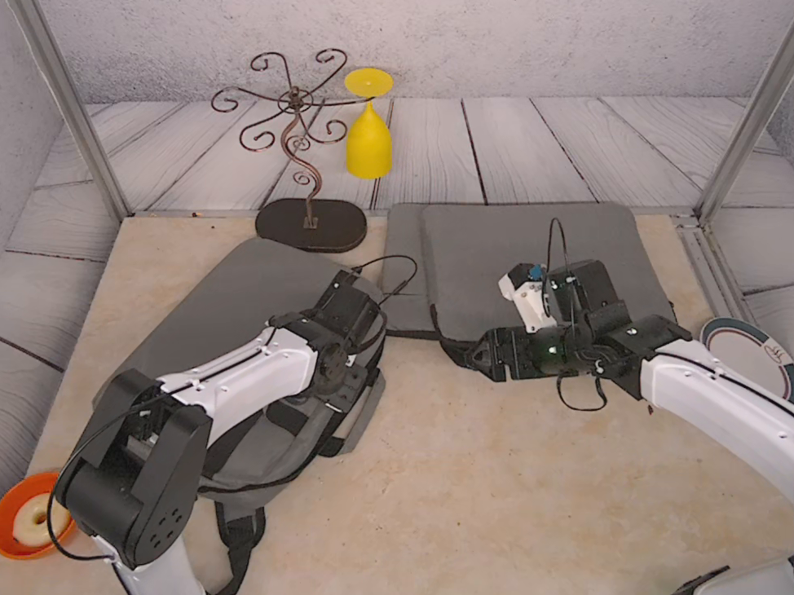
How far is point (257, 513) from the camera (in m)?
0.852
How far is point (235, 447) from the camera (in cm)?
85.3
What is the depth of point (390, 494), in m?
0.876
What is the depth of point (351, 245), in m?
1.170
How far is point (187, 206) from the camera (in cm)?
127.4
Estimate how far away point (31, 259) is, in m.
0.953
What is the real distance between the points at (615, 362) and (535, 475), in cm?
34.5
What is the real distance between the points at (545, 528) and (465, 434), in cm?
16.8
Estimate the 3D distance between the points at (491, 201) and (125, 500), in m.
0.942
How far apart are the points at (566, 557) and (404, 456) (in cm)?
25.4
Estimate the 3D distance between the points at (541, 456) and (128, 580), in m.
0.586
